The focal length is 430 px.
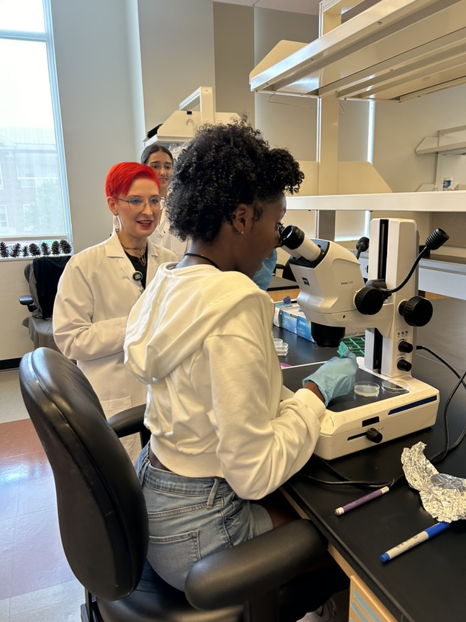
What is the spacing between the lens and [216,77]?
136 inches

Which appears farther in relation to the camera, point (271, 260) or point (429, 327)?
point (429, 327)

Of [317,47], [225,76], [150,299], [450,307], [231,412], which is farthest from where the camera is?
[225,76]

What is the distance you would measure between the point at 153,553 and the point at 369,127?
4.25 metres

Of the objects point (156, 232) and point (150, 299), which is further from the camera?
point (156, 232)

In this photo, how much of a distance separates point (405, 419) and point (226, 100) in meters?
3.27

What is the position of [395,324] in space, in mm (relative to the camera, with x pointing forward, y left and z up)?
(978, -366, -31)

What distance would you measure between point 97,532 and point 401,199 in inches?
34.7

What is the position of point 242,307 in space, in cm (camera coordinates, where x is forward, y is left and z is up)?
(65, -1, 1)

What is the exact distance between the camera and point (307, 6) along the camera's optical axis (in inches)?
83.9

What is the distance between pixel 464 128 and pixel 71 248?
12.1 ft

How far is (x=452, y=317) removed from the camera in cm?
183

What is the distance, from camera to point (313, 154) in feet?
13.0

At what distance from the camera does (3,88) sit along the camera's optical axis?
127 inches

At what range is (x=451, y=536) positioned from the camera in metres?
0.63

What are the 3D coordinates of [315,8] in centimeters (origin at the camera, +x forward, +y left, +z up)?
(219, -42, 153)

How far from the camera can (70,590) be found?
4.62 ft

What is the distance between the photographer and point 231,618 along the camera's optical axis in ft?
2.30

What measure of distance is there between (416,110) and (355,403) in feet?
13.7

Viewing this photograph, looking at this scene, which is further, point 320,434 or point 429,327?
point 429,327

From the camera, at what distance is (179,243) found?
205cm

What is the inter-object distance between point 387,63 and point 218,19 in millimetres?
2728

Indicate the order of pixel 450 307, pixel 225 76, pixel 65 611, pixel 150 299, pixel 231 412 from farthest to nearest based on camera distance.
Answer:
1. pixel 225 76
2. pixel 450 307
3. pixel 65 611
4. pixel 150 299
5. pixel 231 412
